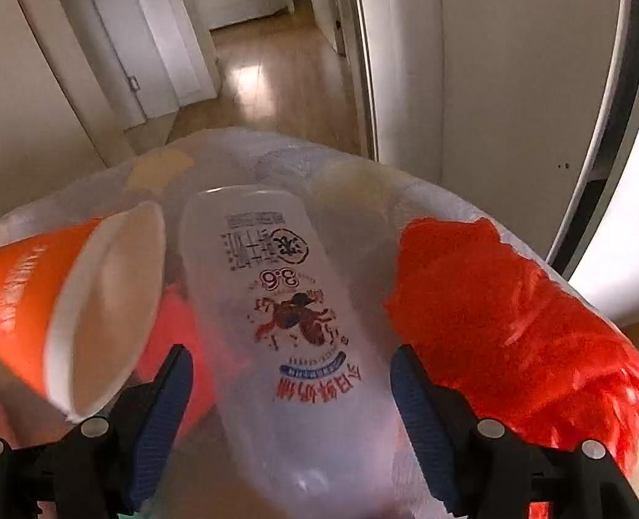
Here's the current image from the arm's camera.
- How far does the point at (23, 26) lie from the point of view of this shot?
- Roughly 21.7 in.
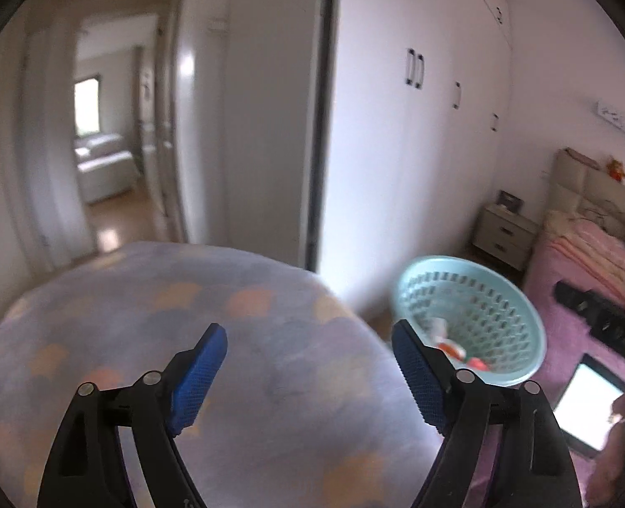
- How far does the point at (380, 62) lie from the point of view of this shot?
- Roughly 18.9 in.
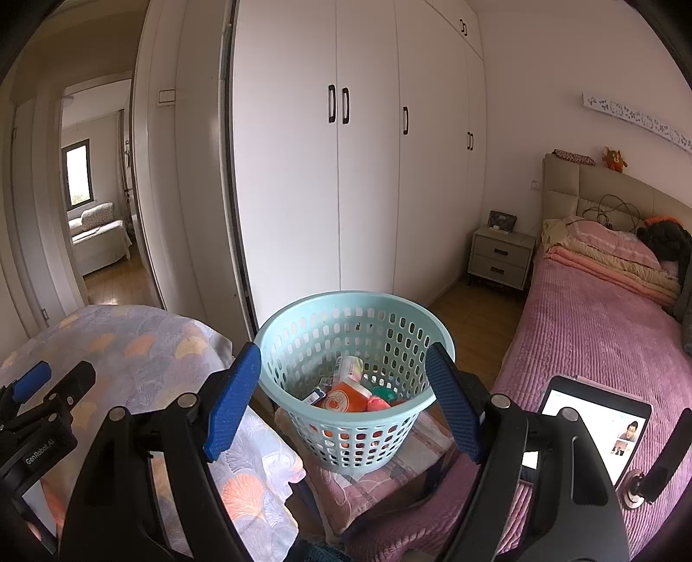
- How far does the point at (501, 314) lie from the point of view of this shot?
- Roughly 60.5 in.
